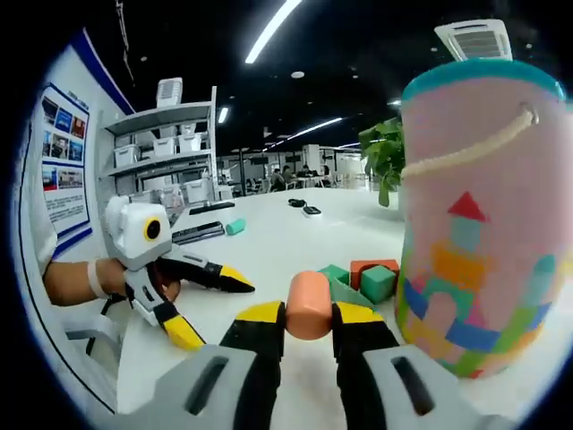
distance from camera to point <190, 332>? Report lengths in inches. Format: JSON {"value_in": 4.7}
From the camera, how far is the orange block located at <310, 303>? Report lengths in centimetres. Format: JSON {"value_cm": 10.4}
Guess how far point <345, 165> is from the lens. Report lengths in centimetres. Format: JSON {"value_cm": 586.5}
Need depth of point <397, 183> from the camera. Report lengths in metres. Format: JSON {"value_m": 0.433}
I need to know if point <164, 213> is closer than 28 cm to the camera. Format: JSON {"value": true}
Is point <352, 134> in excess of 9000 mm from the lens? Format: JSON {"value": false}
